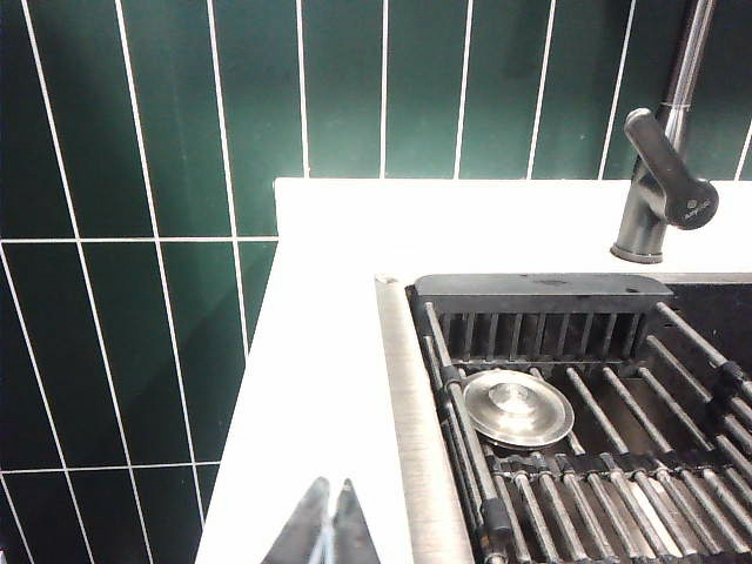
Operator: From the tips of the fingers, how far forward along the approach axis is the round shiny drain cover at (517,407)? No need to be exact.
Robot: Counting only the direction the gripper points, the round shiny drain cover at (517,407) is ahead of the jaw tips by 23 centimetres.
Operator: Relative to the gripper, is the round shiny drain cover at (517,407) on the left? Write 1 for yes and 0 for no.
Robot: 0
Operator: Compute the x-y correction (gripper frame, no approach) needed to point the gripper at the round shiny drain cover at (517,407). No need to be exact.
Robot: The in-plane displacement from the gripper axis to the round shiny drain cover at (517,407) amounts to 10 centimetres to the right and 19 centimetres down.
